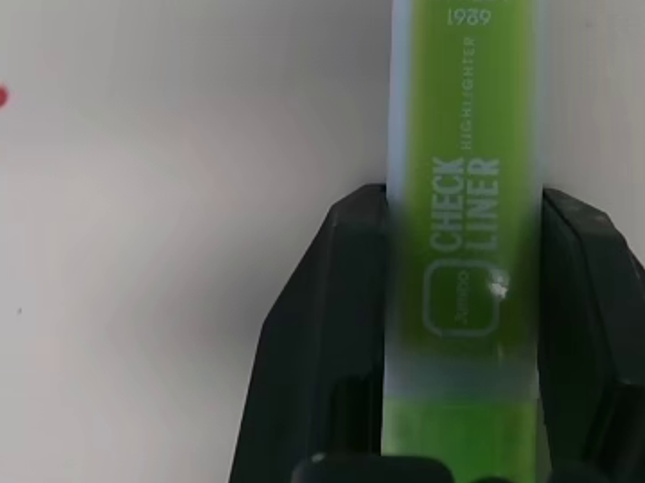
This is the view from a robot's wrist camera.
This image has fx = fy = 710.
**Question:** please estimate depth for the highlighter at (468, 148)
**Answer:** Depth: 10.0 cm.

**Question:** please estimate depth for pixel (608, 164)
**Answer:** Depth: 11.3 cm.

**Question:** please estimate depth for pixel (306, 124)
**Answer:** Depth: 12.0 cm.

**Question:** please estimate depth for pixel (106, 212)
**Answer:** Depth: 12.6 cm.

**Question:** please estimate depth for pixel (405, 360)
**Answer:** Depth: 10.4 cm.

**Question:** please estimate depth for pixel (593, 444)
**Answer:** Depth: 8.0 cm.

